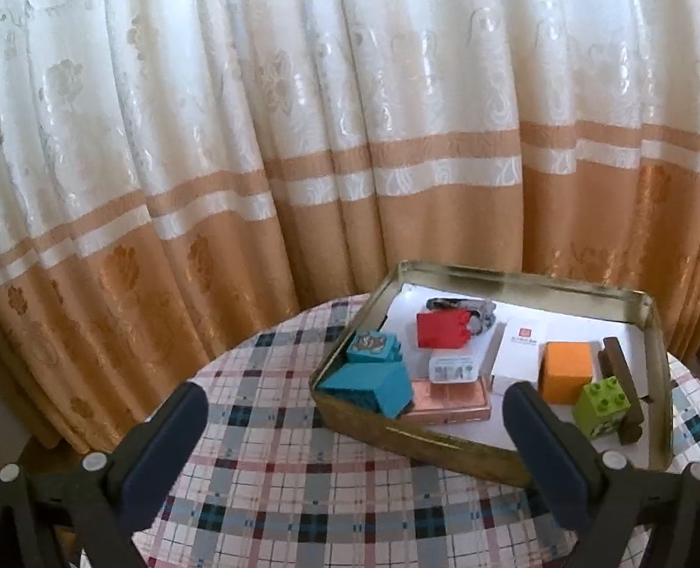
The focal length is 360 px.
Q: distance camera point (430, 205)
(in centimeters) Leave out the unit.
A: 43.1
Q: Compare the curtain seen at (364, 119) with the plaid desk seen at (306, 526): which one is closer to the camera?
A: plaid desk
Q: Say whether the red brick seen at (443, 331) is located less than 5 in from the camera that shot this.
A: no
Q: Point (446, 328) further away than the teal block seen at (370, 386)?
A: yes
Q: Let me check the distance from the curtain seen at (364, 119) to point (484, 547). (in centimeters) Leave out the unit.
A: 43.0
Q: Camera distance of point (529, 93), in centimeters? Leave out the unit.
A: 37.3
